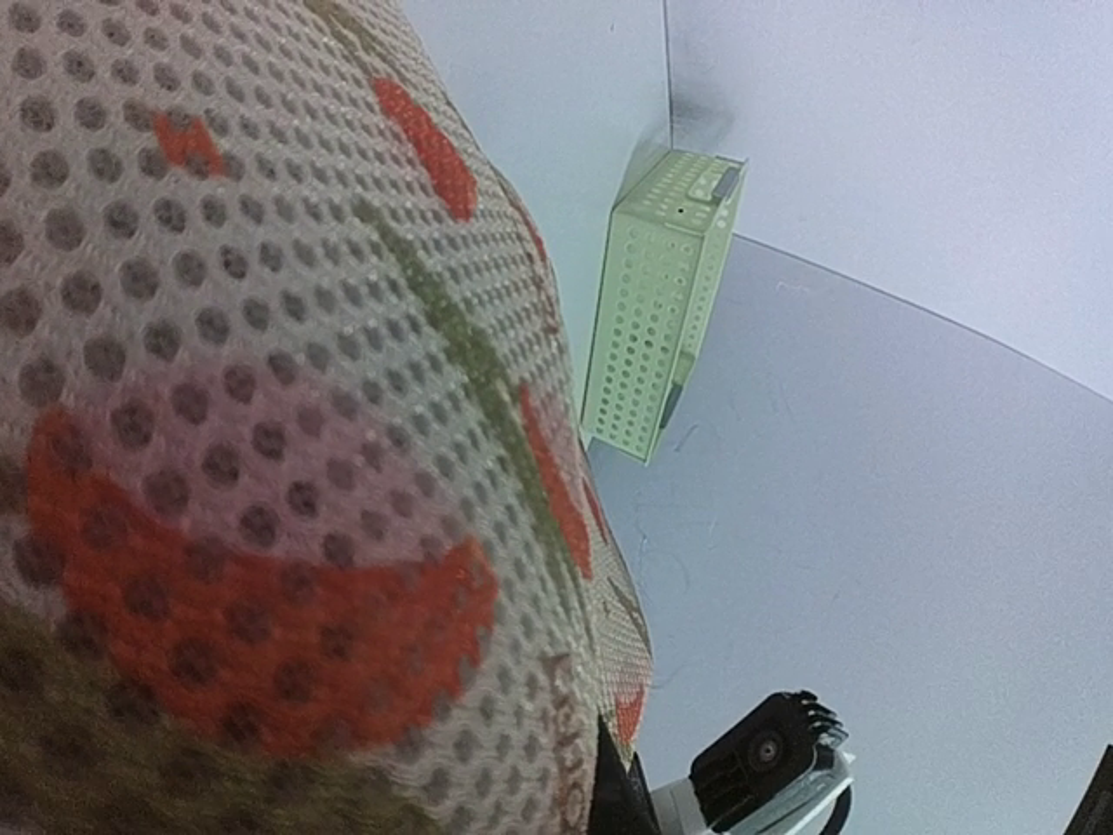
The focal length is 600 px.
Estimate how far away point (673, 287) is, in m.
0.476
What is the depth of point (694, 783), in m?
0.189
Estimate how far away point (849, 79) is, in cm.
42.9
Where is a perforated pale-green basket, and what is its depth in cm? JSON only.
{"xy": [673, 225], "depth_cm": 44.5}
